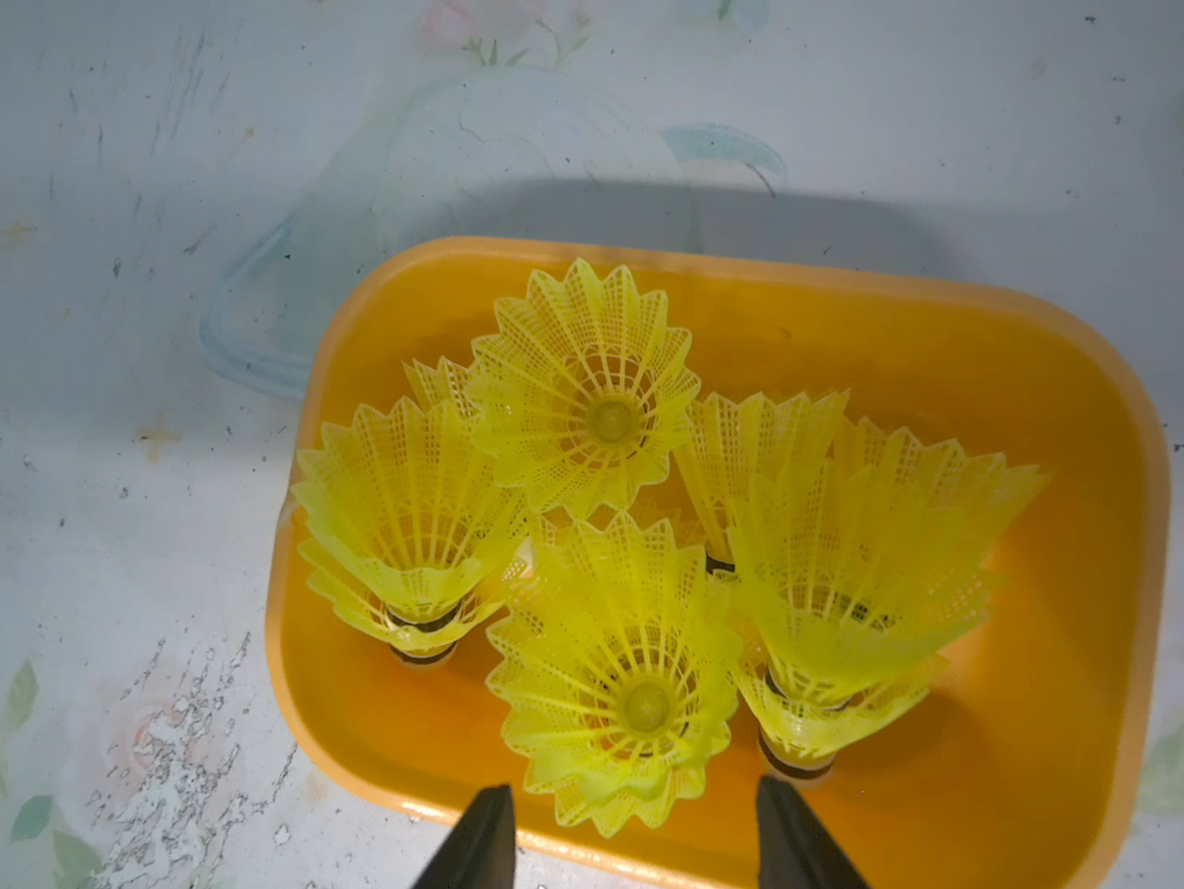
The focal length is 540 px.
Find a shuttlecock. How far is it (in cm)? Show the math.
Position in the image: (584, 389)
Endpoints: (474, 370), (686, 408)
Apparent size = sqrt((686 - 474)^2 + (408 - 370)^2) = 215 px
True size: about 6.5 cm
Depth = focal length * true size / apparent size = 540 * 6.5 / 215 = 16.3 cm
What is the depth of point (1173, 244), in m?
0.20
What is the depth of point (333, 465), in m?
0.16
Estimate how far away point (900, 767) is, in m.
0.20
